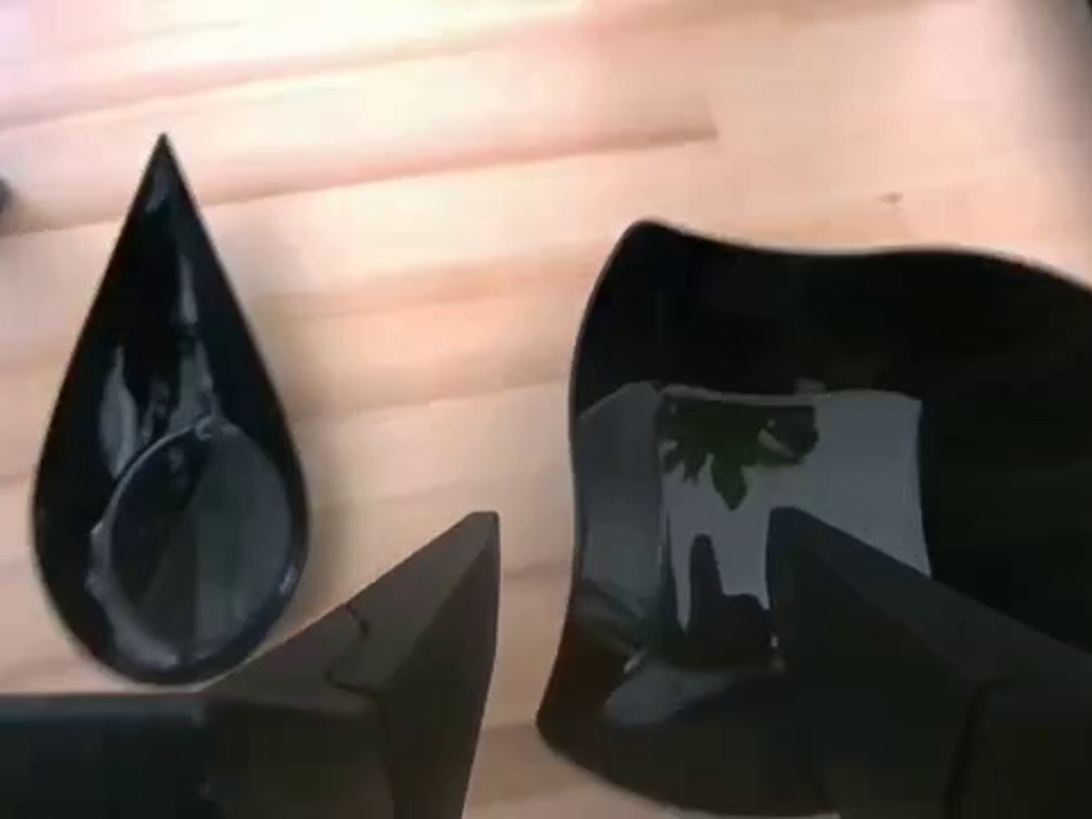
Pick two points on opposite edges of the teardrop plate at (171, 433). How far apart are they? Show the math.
Physical span: about 4.4 cm
Edges: (42, 458), (270, 378)
Span in pixels = sqrt((270 - 42)^2 + (458 - 378)^2) = 242 px
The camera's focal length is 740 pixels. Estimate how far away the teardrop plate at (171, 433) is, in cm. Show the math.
Distance = focal length * physical span / span in pixels = 740 * 4.4 / 242 = 13.5 cm
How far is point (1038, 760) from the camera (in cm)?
5.5
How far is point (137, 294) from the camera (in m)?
0.138
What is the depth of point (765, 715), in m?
0.124
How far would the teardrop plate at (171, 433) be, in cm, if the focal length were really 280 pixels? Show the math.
Distance = focal length * physical span / span in pixels = 280 * 4.4 / 242 = 5.1 cm
